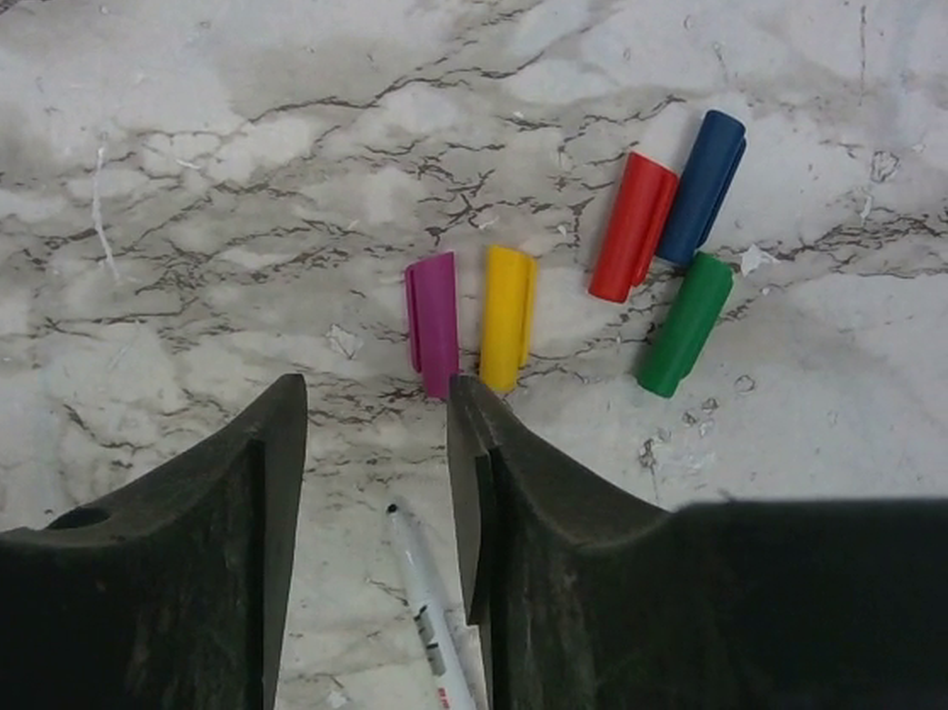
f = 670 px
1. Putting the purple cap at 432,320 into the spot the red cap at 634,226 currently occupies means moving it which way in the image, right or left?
right
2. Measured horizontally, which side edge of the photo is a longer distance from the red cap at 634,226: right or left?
left
